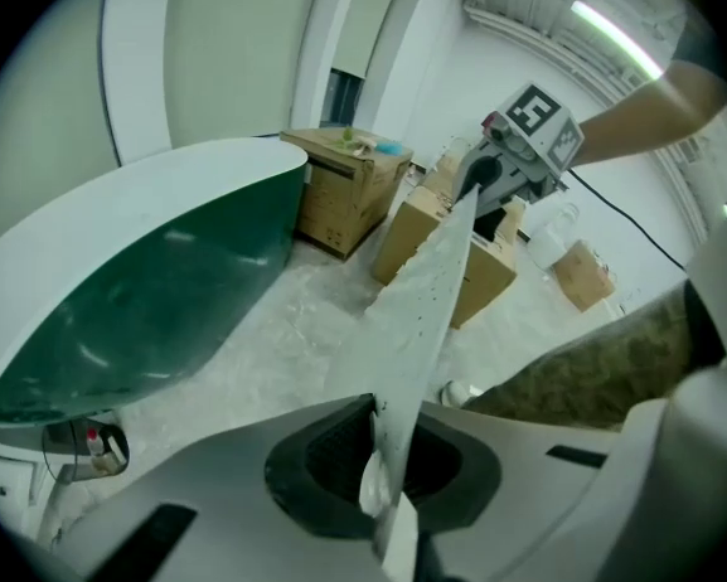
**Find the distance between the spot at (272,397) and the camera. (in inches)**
around 24.7 inches

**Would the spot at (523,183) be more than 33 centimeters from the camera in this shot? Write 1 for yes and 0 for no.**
0

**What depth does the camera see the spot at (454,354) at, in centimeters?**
around 93.4 centimeters

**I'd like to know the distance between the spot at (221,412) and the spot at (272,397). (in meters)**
around 0.205 meters

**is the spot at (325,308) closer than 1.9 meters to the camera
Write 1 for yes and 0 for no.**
1

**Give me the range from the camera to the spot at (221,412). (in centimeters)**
around 53.6 centimeters

